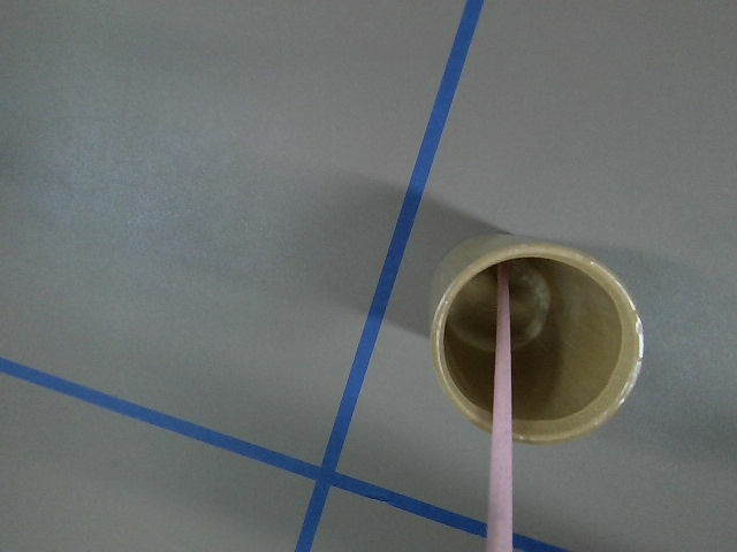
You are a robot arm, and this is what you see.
Question: Is the right half of the image free of the tan cup?
Answer: no

Question: Suppose the image were accidentally flipped top-to-bottom. On which side of centre would the tan cup then be, right or left?
Answer: right

